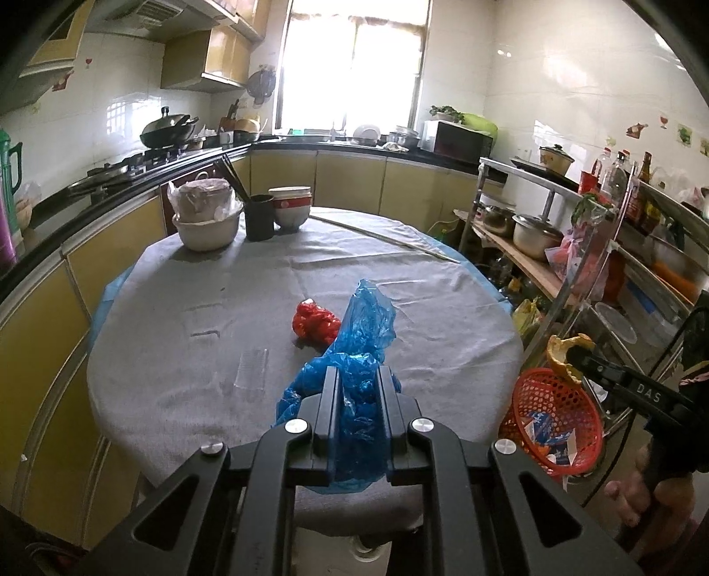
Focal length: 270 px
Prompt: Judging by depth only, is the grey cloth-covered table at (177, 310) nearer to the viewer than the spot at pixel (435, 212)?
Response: yes

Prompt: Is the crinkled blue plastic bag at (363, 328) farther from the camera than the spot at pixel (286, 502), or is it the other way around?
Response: crinkled blue plastic bag at (363, 328)

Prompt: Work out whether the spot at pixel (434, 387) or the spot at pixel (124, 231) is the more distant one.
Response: spot at pixel (124, 231)

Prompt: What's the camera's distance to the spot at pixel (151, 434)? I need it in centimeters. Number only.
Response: 22.5

